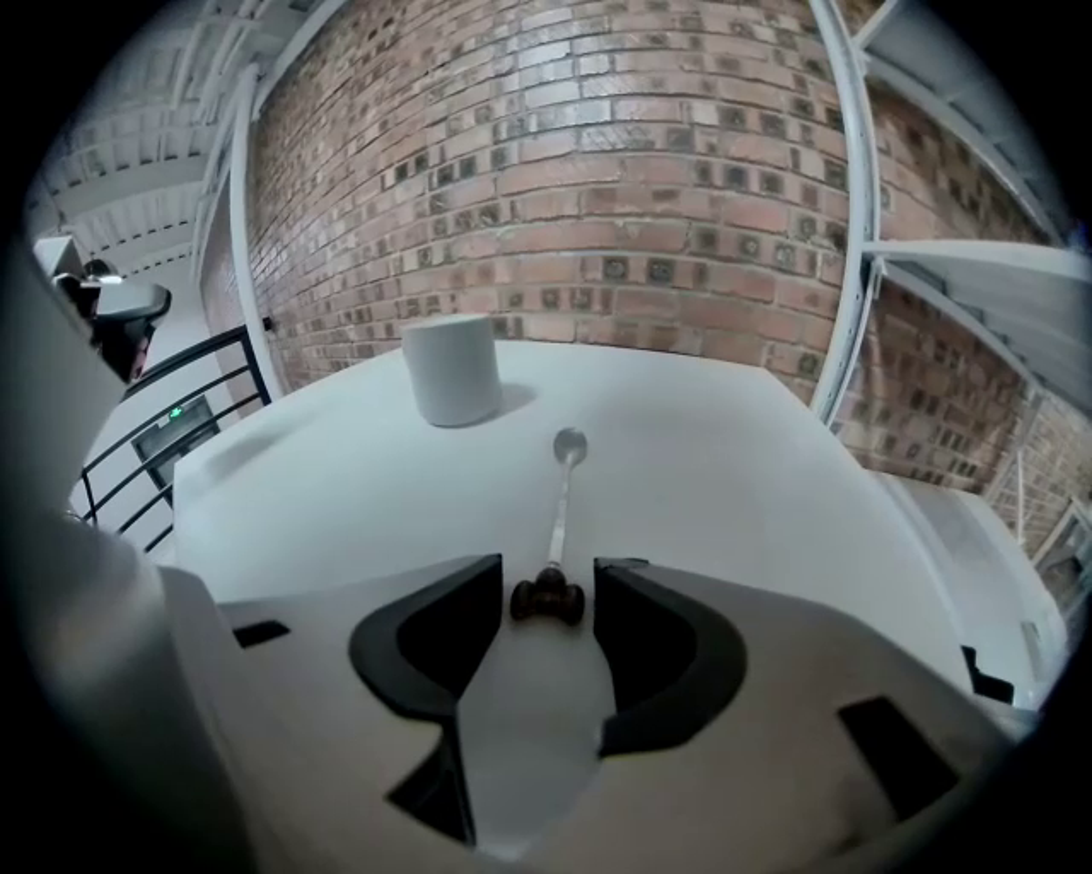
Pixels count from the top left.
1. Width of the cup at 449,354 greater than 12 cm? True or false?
False
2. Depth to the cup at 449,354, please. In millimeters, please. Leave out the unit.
197
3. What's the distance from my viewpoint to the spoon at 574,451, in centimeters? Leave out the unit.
20.2
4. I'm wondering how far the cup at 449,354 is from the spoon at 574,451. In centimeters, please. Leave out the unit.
12.8
